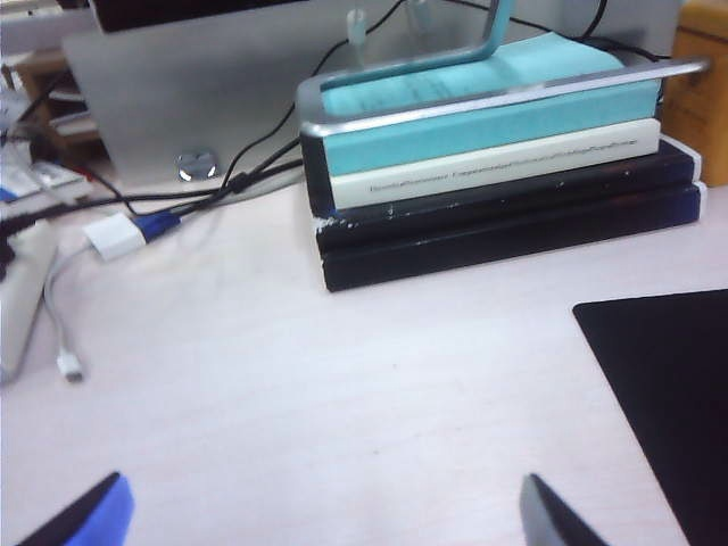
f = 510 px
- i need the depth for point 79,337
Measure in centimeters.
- 37.3 centimeters
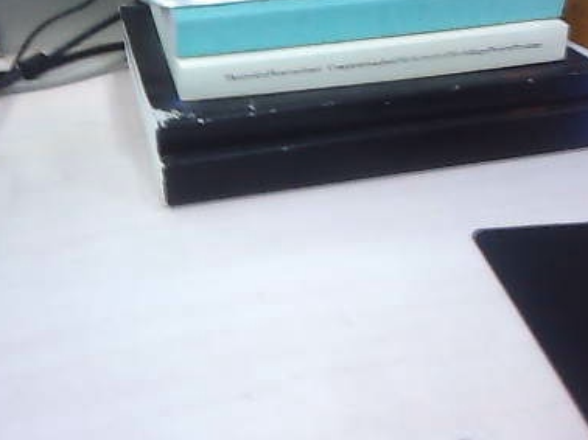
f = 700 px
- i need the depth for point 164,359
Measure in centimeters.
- 30.4 centimeters
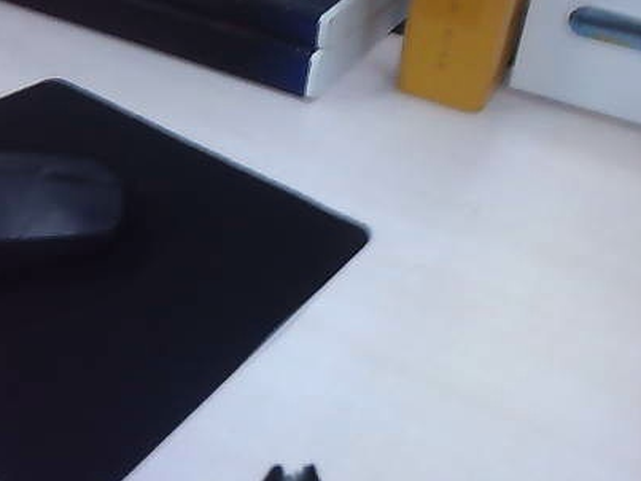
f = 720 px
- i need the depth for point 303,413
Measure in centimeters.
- 26.4 centimeters
